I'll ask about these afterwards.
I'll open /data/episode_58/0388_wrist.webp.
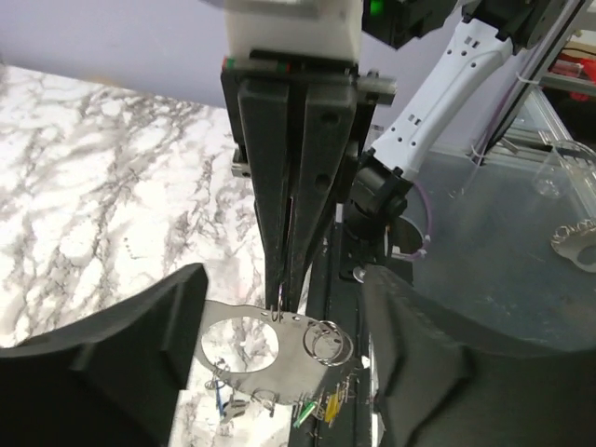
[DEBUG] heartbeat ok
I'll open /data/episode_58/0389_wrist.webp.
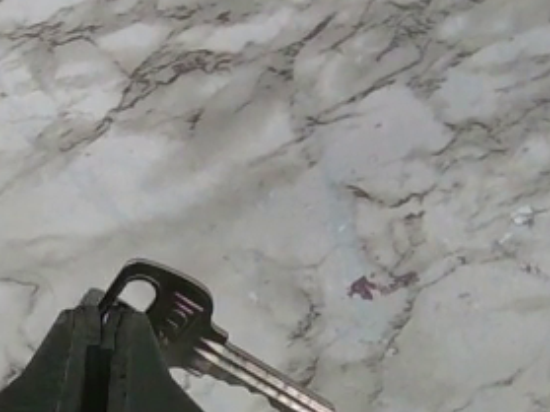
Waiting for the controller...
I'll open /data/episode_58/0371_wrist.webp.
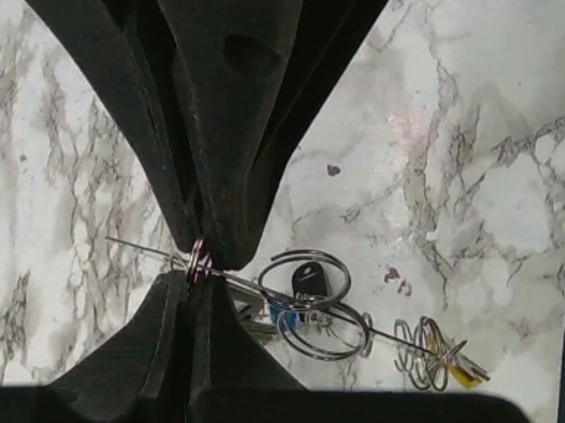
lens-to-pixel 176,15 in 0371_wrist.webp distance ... 2.9 inches
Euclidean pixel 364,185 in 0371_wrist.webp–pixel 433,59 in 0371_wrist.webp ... 3.7 inches
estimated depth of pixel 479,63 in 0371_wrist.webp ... 14.8 inches
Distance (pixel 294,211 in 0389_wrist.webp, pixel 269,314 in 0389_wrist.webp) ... 1.5 inches
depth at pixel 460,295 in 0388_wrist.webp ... 21.6 inches
